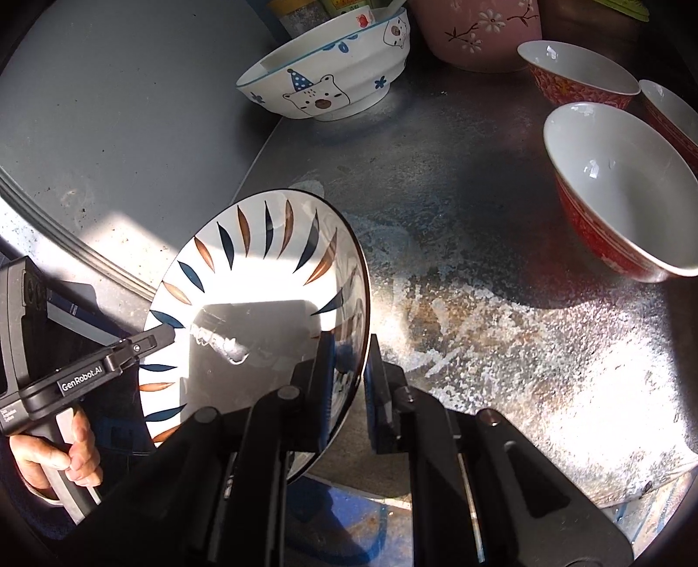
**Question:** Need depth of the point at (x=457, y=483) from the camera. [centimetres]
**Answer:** Around 4.4 cm.

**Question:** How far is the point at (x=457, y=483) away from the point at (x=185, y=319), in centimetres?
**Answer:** Around 21.2 cm.

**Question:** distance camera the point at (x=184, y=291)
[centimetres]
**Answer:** Around 19.2 cm.

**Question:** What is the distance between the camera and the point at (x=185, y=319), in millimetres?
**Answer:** Around 186 mm.

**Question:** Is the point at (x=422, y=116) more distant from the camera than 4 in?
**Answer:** Yes.

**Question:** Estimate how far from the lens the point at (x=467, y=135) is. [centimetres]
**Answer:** Around 16.0 cm.

